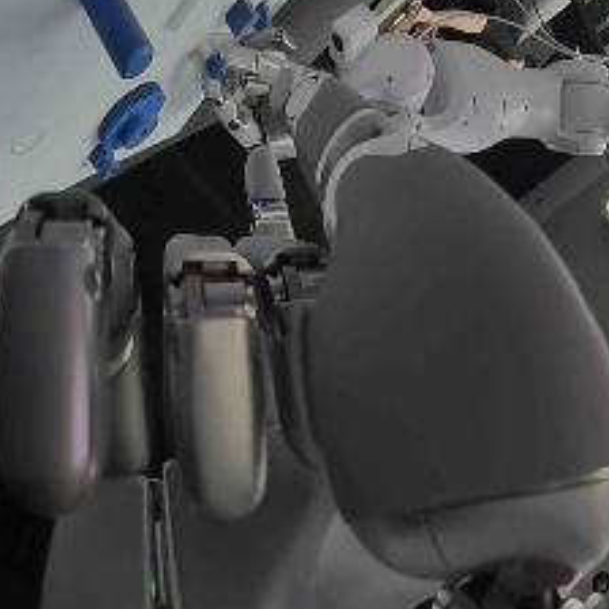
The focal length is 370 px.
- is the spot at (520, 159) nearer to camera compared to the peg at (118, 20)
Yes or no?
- no
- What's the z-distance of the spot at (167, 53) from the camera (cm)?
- 23.0 centimeters
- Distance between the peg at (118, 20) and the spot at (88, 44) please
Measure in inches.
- 2.2 inches
